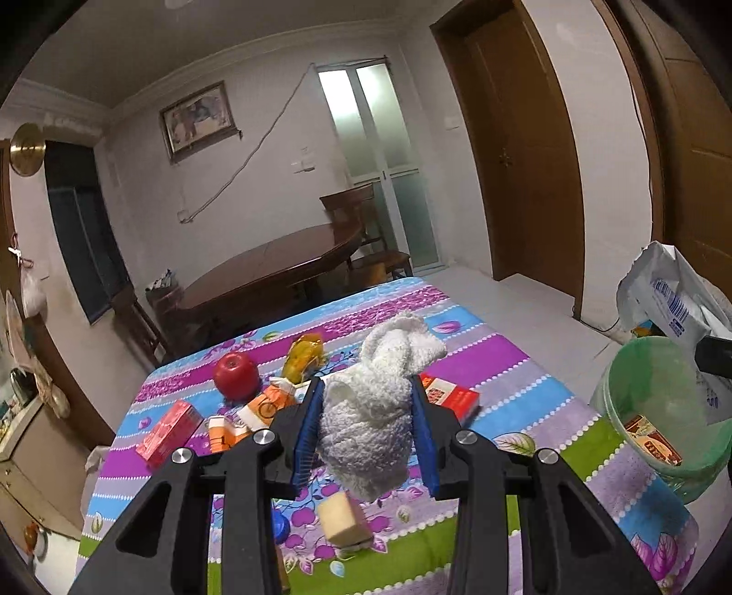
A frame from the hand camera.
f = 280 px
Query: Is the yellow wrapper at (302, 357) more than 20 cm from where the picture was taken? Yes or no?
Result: Yes.
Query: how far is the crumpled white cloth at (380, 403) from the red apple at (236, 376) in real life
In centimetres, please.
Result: 33.8 cm.
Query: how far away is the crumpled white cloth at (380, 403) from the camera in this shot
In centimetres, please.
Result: 9.9 cm.
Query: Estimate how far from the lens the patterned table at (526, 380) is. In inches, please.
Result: 11.0 in.
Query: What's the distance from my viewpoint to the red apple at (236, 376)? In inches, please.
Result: 14.5 in.
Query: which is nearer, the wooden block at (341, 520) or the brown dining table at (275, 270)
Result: The wooden block.
